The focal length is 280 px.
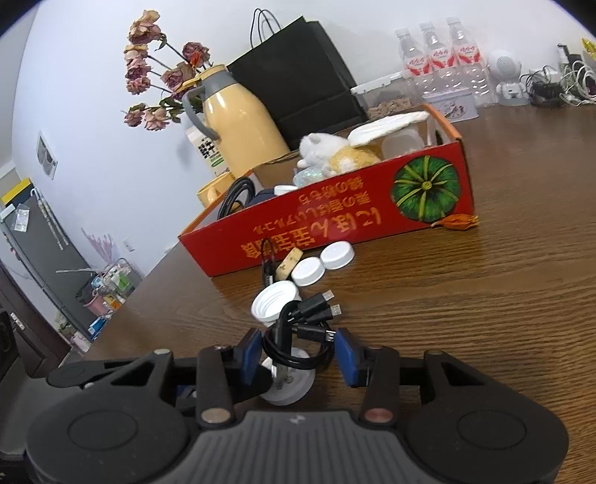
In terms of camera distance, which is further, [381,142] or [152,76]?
[152,76]

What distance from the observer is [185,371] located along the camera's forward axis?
88mm

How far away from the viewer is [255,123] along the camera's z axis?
51.7cm

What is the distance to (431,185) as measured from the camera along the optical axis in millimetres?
196

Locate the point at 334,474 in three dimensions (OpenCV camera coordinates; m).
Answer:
(0.006, 0.037, 0.039)

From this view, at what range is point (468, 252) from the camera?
0.18 m

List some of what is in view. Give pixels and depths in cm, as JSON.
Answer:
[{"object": "disc", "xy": [288, 387], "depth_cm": 14.1}]

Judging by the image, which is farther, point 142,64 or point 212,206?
point 142,64

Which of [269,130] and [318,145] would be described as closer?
[318,145]

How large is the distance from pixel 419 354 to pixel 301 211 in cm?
16.1

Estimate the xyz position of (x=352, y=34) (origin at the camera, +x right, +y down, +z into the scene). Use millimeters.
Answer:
(127, -558, 476)

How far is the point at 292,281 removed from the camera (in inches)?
10.19

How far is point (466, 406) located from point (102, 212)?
1947 millimetres

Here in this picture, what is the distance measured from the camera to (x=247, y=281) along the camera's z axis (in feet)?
1.00

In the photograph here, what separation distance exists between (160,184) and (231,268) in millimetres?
982

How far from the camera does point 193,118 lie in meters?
0.47

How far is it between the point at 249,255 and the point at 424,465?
28.7 centimetres

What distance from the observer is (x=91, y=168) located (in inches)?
46.91
